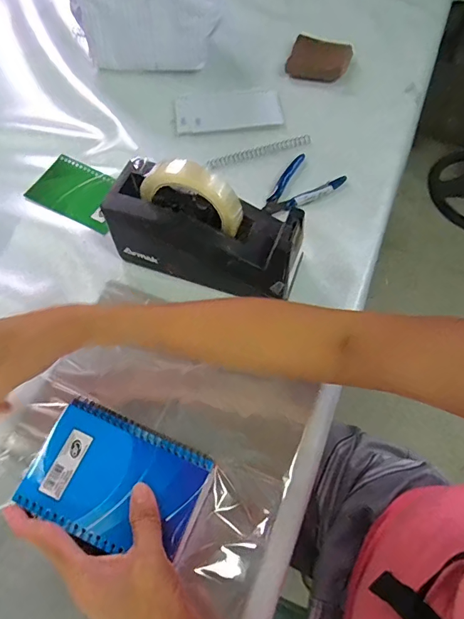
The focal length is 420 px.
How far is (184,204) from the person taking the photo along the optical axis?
0.410m

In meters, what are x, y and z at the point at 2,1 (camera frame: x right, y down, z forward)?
(-0.402, -0.538, 0.734)

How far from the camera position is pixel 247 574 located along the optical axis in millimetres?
345

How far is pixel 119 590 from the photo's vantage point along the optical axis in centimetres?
26.7

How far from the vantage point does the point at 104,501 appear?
0.322 meters

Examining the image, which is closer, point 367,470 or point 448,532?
point 448,532

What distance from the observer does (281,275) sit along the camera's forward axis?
416mm

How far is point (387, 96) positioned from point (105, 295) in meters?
0.511

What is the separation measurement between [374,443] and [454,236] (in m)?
1.331

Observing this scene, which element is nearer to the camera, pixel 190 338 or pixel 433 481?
pixel 190 338

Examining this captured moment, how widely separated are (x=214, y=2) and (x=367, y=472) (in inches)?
26.58

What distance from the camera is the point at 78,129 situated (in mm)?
578

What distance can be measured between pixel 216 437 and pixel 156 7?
538mm

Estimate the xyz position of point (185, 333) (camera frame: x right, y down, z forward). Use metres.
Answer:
(-0.038, 0.020, 0.350)

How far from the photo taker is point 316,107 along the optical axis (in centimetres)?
61.3

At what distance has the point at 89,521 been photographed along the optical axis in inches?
12.41

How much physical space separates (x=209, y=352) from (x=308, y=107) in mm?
438

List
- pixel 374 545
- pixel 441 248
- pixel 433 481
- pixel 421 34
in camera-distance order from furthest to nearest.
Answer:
pixel 441 248 → pixel 421 34 → pixel 433 481 → pixel 374 545

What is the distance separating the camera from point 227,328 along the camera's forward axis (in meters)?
0.344

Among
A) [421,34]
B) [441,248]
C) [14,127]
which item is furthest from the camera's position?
[441,248]

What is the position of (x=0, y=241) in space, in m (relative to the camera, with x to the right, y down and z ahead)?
(-0.281, -0.082, 0.509)

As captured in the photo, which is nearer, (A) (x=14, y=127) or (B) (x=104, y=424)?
(B) (x=104, y=424)

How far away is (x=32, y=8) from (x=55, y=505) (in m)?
0.877
